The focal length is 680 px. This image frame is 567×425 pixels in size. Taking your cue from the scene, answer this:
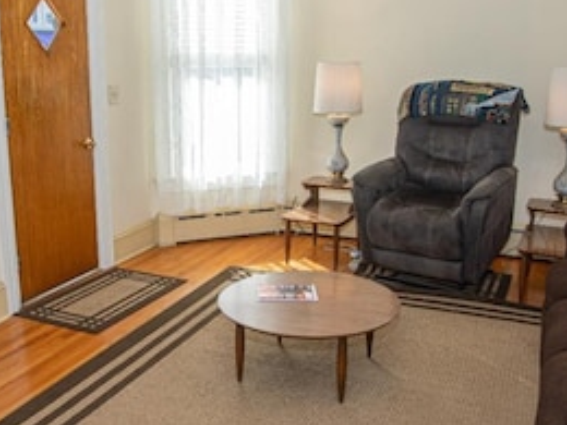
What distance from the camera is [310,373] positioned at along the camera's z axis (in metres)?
3.17

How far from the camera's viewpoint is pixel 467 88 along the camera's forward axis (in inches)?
181

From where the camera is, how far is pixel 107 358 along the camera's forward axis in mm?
3290

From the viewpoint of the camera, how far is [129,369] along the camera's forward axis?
10.4 feet

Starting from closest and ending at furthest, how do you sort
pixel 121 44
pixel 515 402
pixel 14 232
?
pixel 515 402, pixel 14 232, pixel 121 44

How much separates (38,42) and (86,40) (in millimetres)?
429

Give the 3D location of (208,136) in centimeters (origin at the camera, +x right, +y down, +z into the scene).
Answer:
(-57, -57, 506)

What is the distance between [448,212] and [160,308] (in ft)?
5.94

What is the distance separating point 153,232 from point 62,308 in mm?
1339

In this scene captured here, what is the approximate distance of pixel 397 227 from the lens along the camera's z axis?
418 cm

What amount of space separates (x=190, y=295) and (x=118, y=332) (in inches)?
25.4

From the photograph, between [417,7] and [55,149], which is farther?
[417,7]

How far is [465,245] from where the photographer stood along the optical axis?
158 inches

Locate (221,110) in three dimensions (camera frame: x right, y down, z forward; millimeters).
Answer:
(-474, -767, 5051)

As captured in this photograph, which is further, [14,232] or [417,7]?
[417,7]

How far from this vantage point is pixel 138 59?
15.7 ft

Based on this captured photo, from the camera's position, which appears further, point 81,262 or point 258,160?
point 258,160

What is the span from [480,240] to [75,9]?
2.83 m

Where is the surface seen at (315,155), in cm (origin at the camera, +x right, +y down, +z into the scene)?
(25, -46, 552)

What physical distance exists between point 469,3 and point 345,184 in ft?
5.05

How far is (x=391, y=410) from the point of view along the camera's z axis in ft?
9.35

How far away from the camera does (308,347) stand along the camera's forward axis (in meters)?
3.43

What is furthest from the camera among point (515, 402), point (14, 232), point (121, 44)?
point (121, 44)
